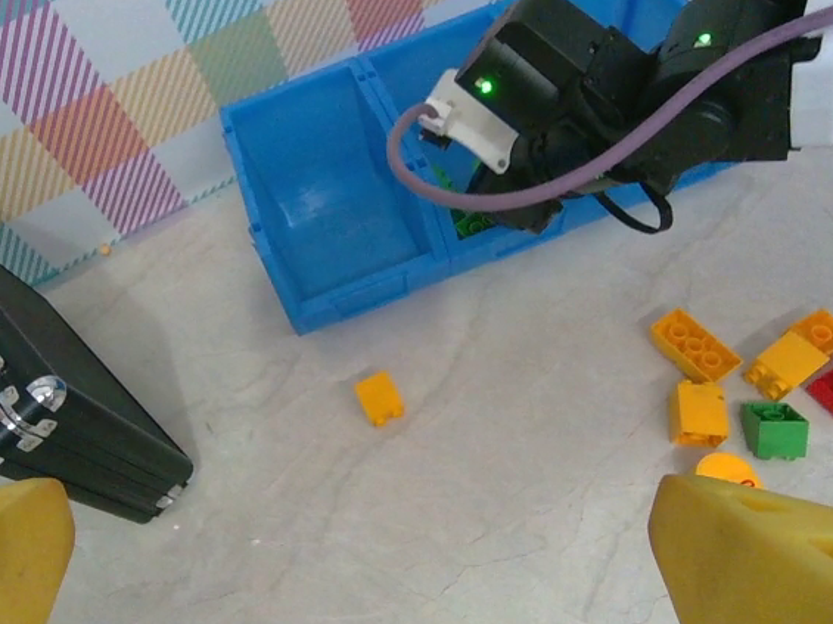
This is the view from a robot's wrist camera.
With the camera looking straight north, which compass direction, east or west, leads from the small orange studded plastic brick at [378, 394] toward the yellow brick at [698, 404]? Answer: East.
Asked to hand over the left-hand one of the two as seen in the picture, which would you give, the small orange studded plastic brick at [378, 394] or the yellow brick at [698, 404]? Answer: The small orange studded plastic brick.
